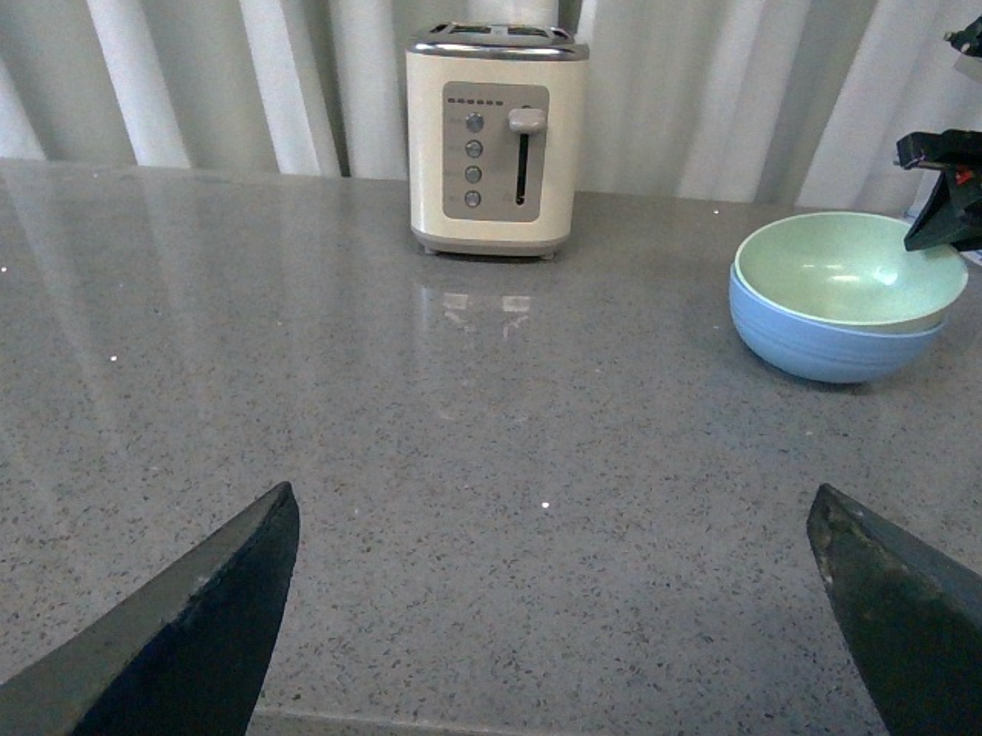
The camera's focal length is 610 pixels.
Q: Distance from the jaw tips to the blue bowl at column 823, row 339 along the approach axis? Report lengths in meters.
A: 0.255m
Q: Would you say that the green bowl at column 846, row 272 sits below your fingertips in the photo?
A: no
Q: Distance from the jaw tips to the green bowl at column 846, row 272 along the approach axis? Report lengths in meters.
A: 0.355m
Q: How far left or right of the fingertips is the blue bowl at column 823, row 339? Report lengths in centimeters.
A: 19.4cm to the right
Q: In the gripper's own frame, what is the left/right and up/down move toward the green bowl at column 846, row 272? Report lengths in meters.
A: 0.258m to the right / 0.090m down
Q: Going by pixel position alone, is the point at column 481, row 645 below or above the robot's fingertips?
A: below
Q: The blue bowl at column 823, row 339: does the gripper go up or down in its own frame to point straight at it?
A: down
